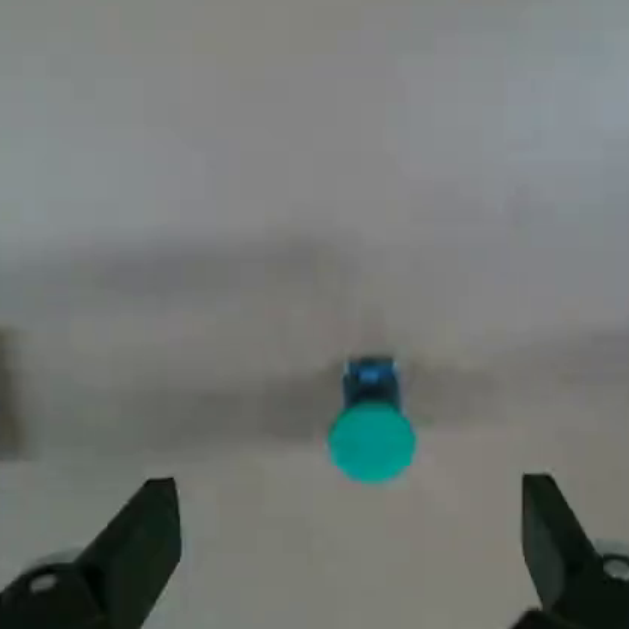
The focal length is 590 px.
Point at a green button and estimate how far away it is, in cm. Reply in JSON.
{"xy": [371, 439], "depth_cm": 26.0}
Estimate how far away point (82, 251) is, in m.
0.319
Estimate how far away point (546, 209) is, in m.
0.320
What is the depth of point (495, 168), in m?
0.316
